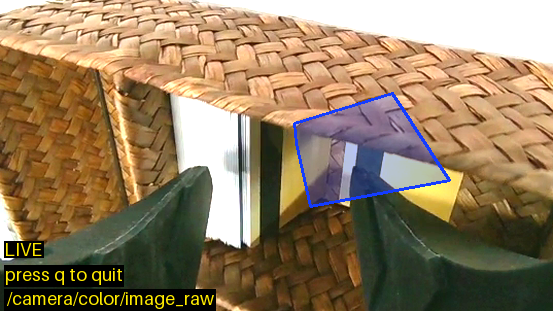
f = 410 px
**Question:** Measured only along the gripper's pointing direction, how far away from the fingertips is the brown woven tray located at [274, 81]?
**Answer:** 1.0 centimeters

